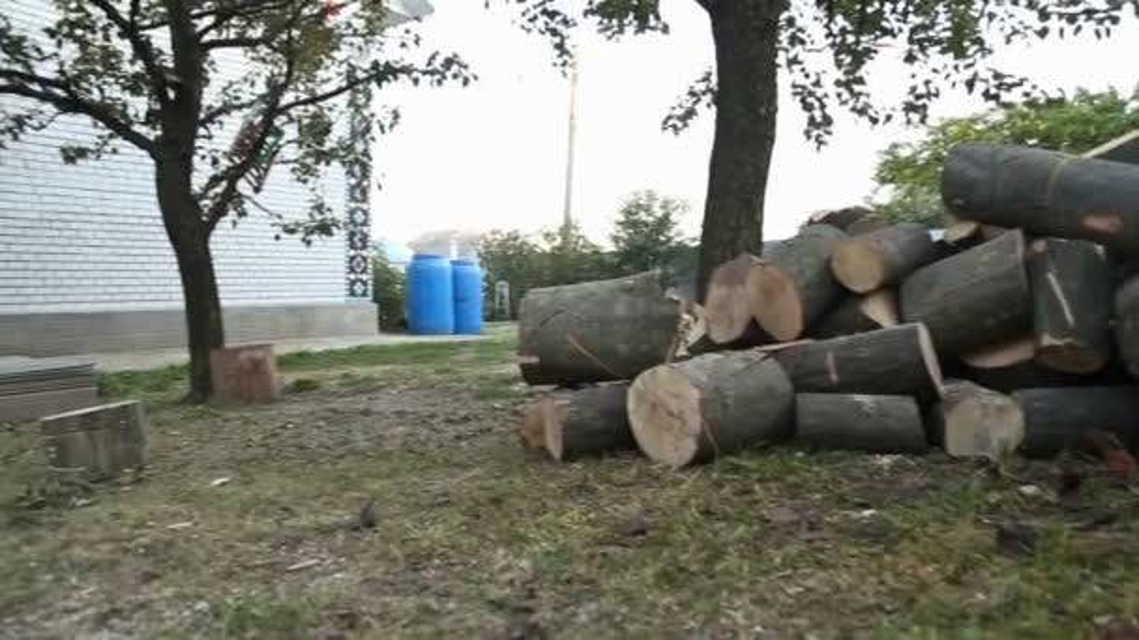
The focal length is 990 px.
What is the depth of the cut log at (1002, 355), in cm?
426.2
